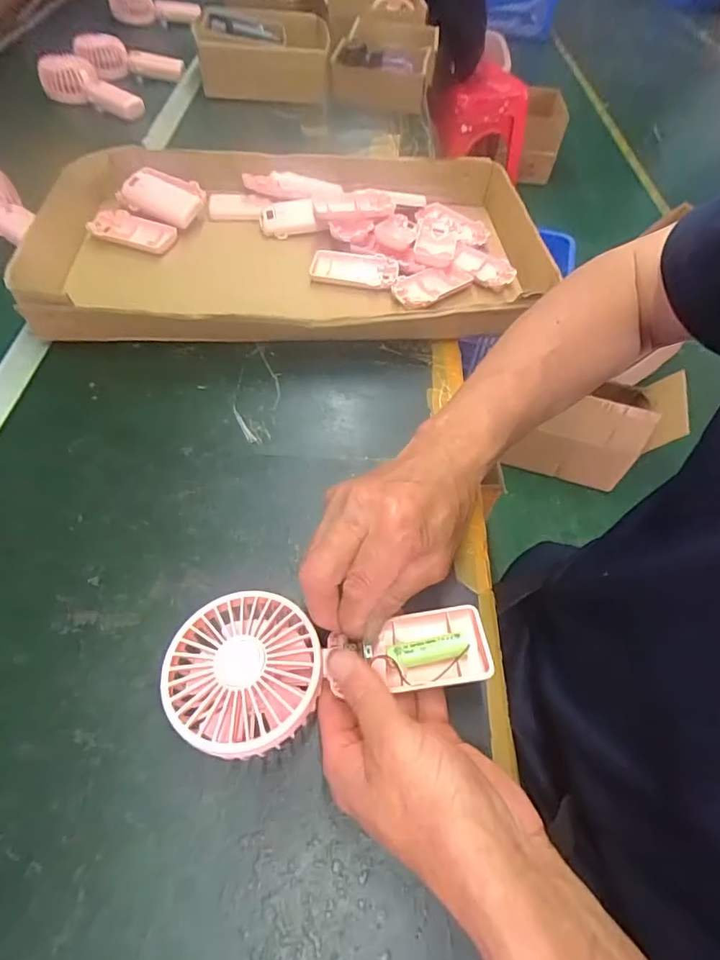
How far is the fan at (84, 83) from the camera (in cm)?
77.9
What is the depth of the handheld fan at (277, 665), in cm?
28.7
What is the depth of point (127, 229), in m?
0.56
